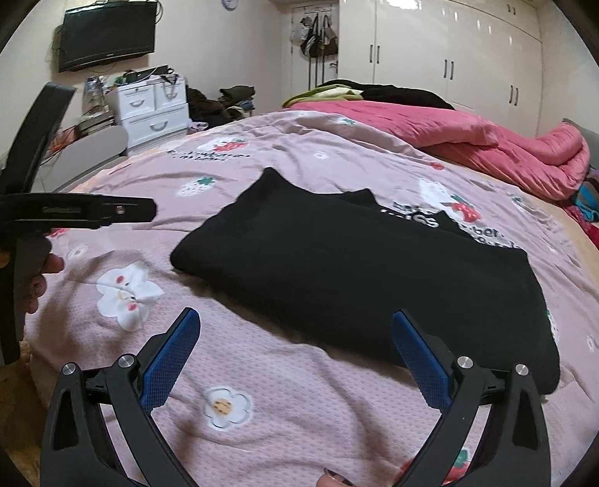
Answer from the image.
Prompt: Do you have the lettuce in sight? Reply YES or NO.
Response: NO

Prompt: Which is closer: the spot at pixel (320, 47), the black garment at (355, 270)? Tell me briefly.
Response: Looks like the black garment at (355, 270).

